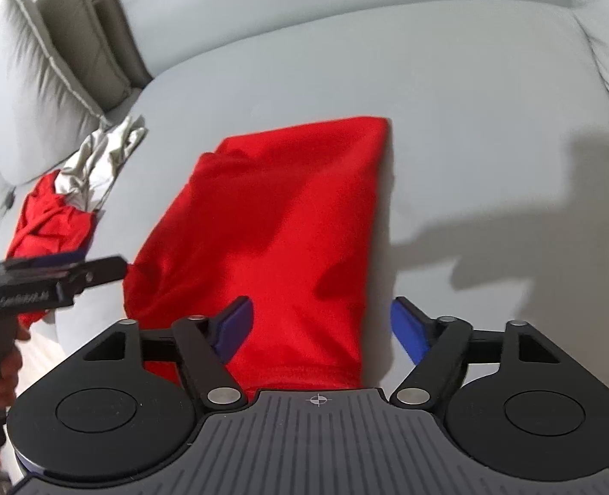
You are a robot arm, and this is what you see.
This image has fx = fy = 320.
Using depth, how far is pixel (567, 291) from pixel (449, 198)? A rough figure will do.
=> Approximately 11 cm.
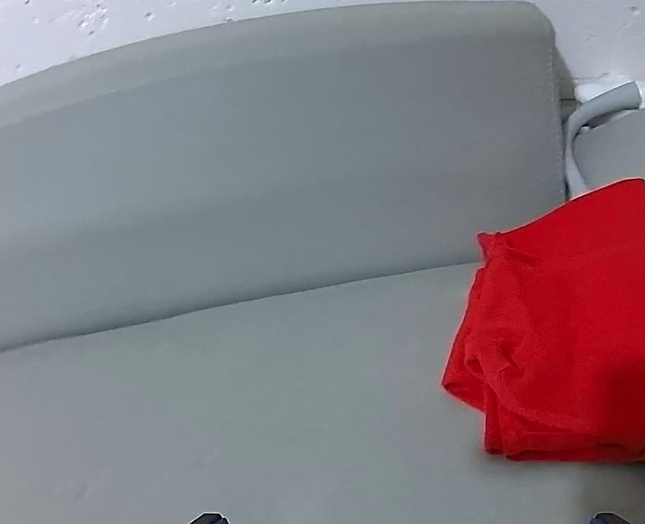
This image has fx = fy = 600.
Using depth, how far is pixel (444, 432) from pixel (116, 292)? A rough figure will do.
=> Approximately 38 cm.
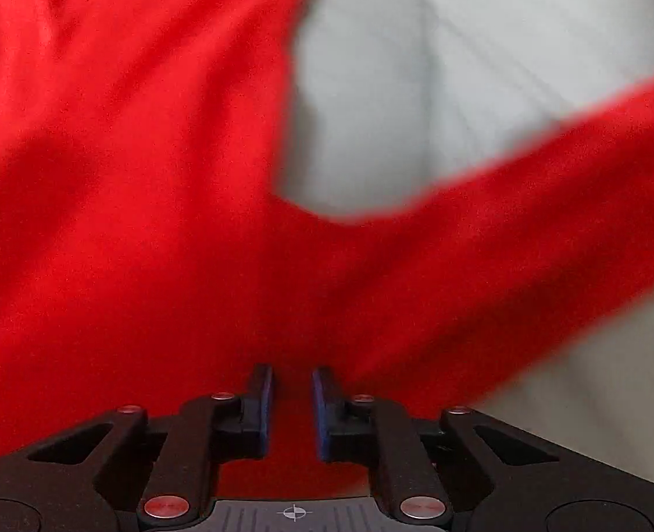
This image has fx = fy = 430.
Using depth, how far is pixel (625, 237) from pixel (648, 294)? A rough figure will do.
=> Approximately 3 cm.
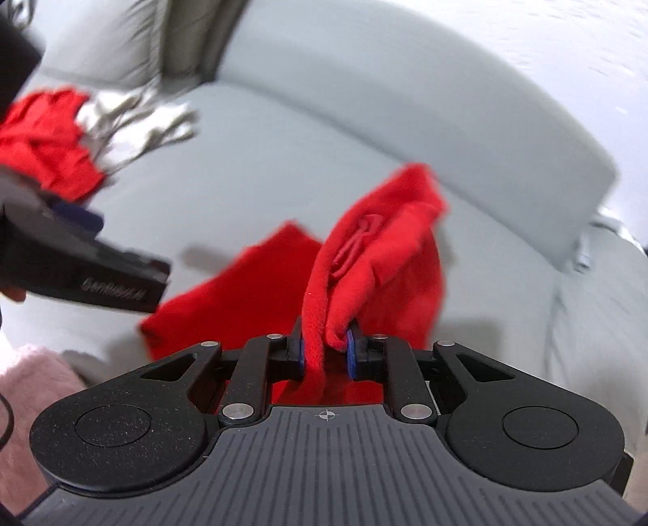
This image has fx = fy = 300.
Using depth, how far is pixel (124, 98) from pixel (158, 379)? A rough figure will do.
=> Approximately 48 cm.
